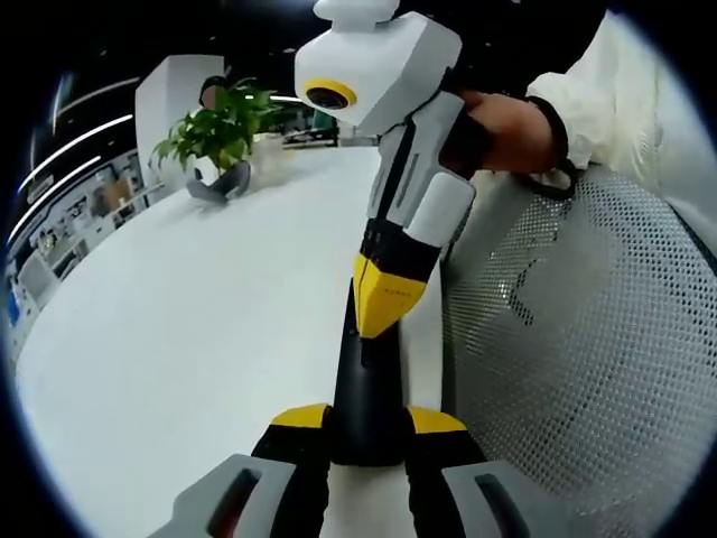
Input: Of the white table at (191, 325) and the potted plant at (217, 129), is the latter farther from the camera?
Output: Yes
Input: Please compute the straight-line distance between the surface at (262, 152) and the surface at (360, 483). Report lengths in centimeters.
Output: 64.5 centimeters
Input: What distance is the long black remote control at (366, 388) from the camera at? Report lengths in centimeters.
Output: 12.0 centimeters
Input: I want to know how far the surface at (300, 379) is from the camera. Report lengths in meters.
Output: 0.139 meters
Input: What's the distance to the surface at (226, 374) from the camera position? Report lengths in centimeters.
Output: 13.6 centimeters
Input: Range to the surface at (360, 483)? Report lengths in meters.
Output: 0.090 meters
